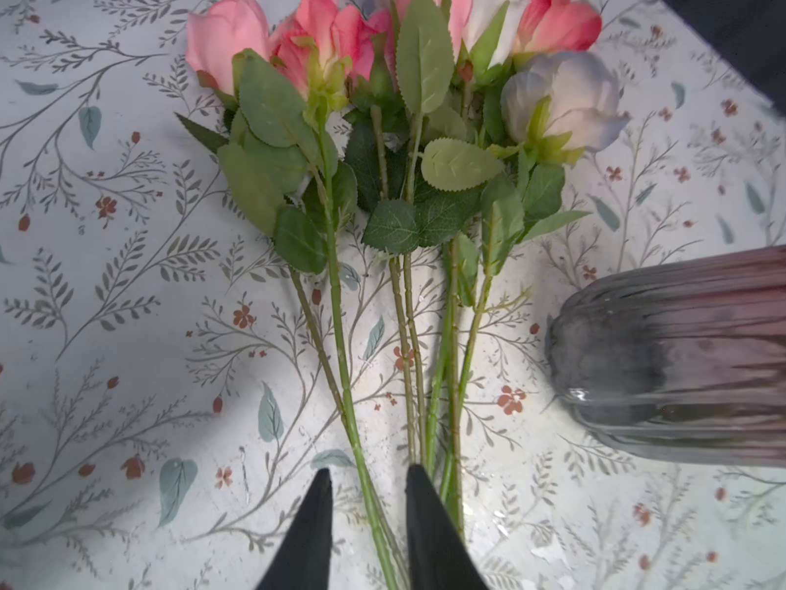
To separate the white rose at (573, 78) from the pink rose at (232, 29) by inserting the gripper between them, on which side of the white rose at (573, 78) does it enter in the image, left or right?
=> left
If I want to set a napkin beside the white rose at (573, 78) on the side facing the pink rose at (232, 29), which side of the white rose at (573, 78) is that in the image, right or left?
=> left
